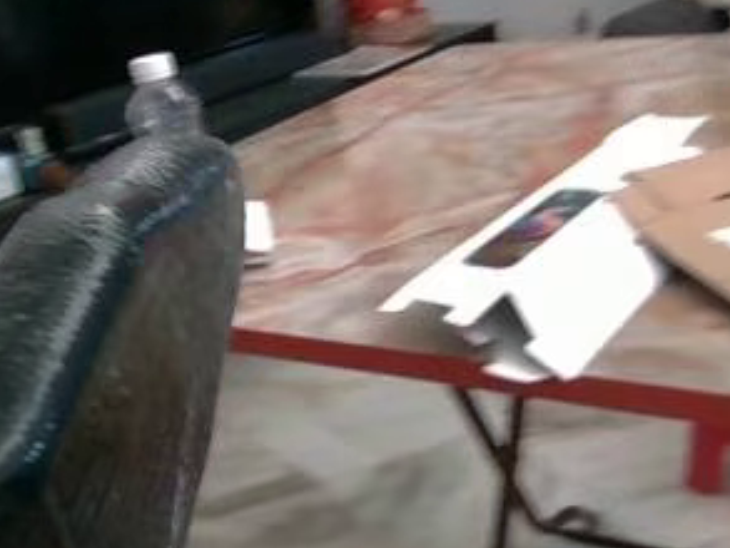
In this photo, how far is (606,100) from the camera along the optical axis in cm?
96.3

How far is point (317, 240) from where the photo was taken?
717 millimetres

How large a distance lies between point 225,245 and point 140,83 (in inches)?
27.26

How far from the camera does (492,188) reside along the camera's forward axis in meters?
0.768

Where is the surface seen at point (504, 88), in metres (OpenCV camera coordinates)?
(0.152, -0.202, 1.090)

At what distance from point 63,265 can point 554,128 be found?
866 millimetres

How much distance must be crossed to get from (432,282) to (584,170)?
0.636 ft

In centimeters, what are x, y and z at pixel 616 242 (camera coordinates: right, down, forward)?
(14.4, -1.8, 57.2)

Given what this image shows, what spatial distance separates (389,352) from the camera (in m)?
0.533

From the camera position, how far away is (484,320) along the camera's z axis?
49.9 centimetres

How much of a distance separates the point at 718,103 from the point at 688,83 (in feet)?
0.315

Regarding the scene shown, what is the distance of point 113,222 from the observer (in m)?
0.073

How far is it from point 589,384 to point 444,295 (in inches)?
3.45

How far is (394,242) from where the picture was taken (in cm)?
68.8

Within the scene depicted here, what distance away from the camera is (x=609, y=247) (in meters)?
0.566

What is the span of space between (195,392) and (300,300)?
21.12 inches

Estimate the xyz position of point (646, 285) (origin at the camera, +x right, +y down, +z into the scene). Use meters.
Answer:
(0.155, 0.006, 0.549)

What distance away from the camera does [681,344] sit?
1.601ft
